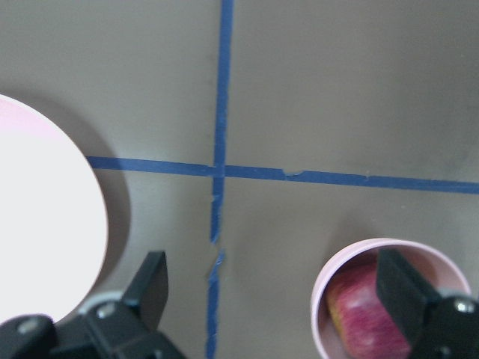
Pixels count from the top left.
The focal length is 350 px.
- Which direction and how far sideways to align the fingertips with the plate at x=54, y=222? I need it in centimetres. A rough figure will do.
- Left 17 centimetres
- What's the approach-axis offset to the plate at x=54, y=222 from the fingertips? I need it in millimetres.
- 123 millimetres
